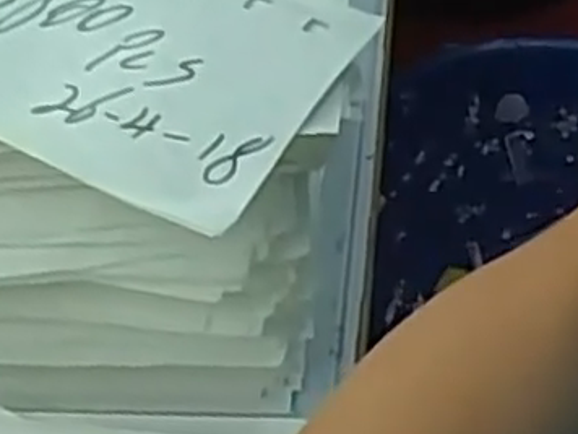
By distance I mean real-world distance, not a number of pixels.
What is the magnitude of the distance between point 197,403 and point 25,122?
0.650 ft

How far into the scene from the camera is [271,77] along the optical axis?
559 millimetres

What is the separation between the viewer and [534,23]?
4.384 ft

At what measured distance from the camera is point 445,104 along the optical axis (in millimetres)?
1118

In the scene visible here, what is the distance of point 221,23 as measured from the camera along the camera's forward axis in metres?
0.58

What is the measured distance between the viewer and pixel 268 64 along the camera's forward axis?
1.857ft

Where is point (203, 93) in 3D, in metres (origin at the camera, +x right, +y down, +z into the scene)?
(-0.043, -0.064, 0.549)

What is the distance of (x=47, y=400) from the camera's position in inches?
25.68

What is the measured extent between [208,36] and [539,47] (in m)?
0.60

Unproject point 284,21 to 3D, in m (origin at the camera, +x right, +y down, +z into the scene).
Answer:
(-0.002, -0.109, 0.586)

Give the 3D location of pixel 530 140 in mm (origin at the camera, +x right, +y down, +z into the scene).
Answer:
(274, -87, 1174)

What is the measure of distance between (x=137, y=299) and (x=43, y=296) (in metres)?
0.05

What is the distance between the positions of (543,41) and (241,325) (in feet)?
2.06

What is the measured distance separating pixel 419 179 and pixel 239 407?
0.61 meters

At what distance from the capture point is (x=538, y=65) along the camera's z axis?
1095 mm

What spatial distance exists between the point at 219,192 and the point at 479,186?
2.483ft

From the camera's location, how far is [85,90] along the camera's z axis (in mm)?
553

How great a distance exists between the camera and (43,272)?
0.57 metres
